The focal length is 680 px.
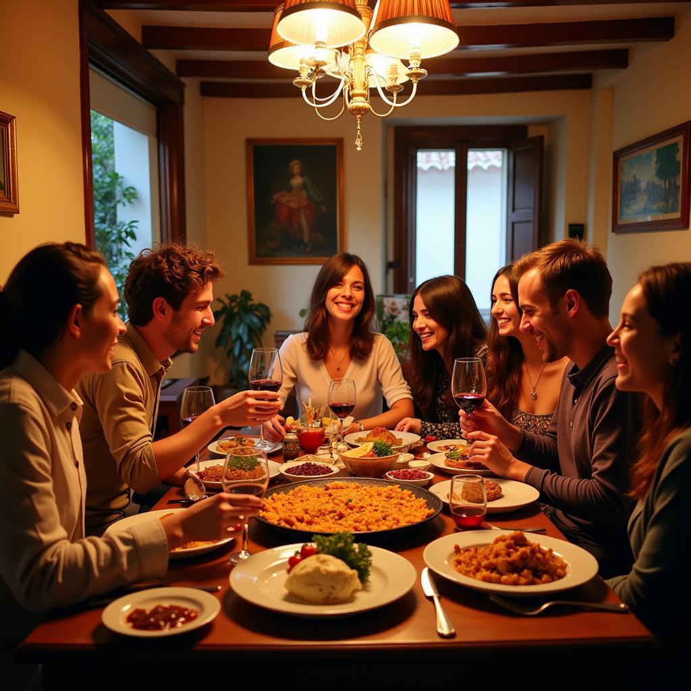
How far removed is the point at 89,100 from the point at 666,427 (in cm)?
342

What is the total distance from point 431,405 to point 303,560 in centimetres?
185

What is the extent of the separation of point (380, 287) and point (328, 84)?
1.94 m

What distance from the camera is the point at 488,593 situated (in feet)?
3.91

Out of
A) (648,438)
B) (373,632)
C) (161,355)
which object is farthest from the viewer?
(161,355)

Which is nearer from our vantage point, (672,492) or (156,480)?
(672,492)

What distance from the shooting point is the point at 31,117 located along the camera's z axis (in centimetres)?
305

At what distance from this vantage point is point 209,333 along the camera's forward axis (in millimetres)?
6434

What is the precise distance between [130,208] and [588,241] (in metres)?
3.89

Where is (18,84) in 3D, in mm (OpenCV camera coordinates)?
(-1401, -1117, 2924)

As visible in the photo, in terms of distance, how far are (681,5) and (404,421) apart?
12.1ft

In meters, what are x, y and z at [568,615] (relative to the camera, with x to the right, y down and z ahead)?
(0.37, 0.45, 1.13)

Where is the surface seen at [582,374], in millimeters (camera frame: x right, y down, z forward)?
(641, 78, 1851)

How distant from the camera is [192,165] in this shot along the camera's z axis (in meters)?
5.93

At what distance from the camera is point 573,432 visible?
1.88 m

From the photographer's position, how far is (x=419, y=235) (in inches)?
279

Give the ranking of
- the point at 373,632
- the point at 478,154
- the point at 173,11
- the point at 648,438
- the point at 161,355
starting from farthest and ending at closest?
the point at 478,154
the point at 173,11
the point at 161,355
the point at 648,438
the point at 373,632

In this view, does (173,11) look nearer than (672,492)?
No

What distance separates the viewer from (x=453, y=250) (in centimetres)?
710

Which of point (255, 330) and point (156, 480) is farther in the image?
point (255, 330)

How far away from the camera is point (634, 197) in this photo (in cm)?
529

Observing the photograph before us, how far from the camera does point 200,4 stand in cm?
388

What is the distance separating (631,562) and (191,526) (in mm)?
1103
